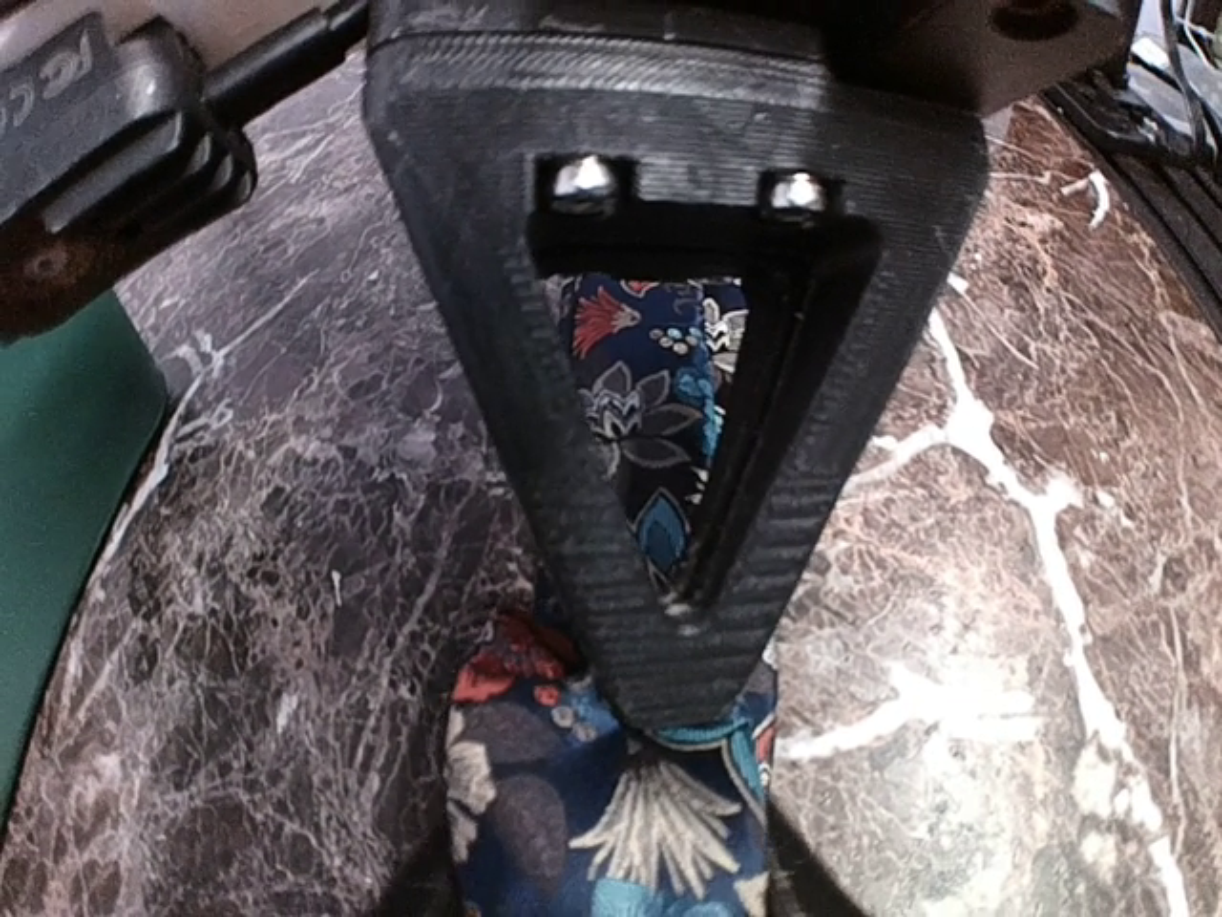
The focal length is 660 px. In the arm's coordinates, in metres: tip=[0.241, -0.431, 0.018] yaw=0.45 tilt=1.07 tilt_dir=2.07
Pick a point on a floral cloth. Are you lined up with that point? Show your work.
Floral cloth: at (583, 816)
Going straight down, the gripper lands at: (610, 808)
Error right in the picture ≈ 0.000 m
Error up in the picture ≈ -0.003 m
Picture right, in the arm's axes = (cos(yaw), sin(yaw)) = (cos(0.45), sin(0.45)) = (0.900, 0.435)
Picture up, in the arm's axes = (-sin(yaw), cos(yaw)) = (-0.435, 0.900)
Move = error right × picture right + error up × picture up = 0.000 × (0.900, 0.435) + (-0.003) × (-0.435, 0.900) = (0.001, -0.003) m
Target = tip + move = (0.241, -0.431) + (0.001, -0.003) = (0.242, -0.434) m
Length of the move = √(0.001² + (-0.003)²) = 0.003 m
Lined up (within 0.02 m)? 0.003 < 0.02, so yes
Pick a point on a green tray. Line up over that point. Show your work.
Green tray: at (83, 390)
Going straight down, the gripper lands at: (610, 808)
Error right in the picture ≈ -0.132 m
Error up in the picture ≈ 0.084 m
Picture right, in the arm's axes = (cos(yaw), sin(yaw)) = (cos(0.45), sin(0.45)) = (0.900, 0.435)
Picture up, in the arm's axes = (-sin(yaw), cos(yaw)) = (-0.435, 0.900)
Move = error right × picture right + error up × picture up = -0.132 × (0.900, 0.435) + 0.084 × (-0.435, 0.900) = (-0.155, 0.018) m
Target = tip + move = (0.241, -0.431) + (-0.155, 0.018) = (0.086, -0.413) m
Length of the move = √((-0.155)² + 0.018²) = 0.156 m
Already lined up (within 0.02 m)? 0.156 ≥ 0.02, so no
